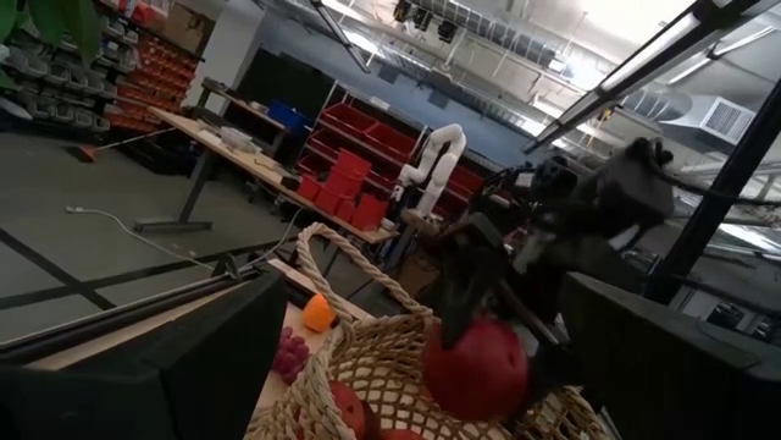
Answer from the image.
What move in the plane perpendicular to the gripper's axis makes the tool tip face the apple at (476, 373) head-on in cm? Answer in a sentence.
Centering the claw on the apple at (476, 373) means moving it 5.0 centimeters right and 14.5 centimeters down.
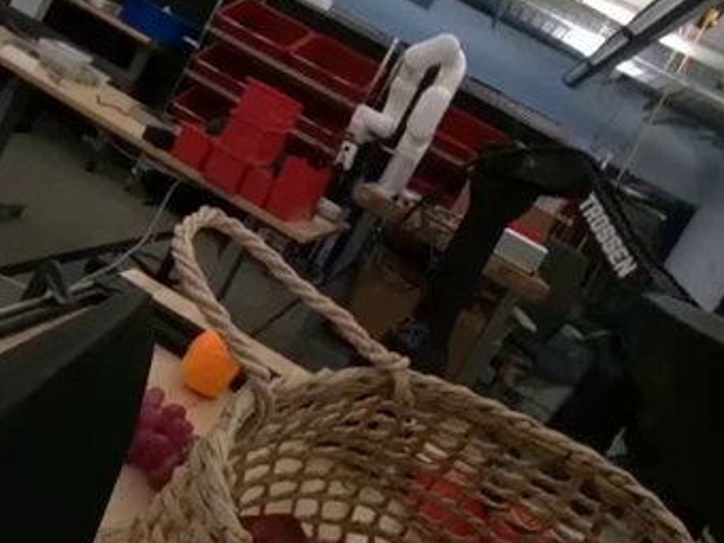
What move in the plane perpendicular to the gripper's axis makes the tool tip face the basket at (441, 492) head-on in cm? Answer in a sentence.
Centering the claw on the basket at (441, 492) means moving it 5.6 centimeters right and 27.4 centimeters down.
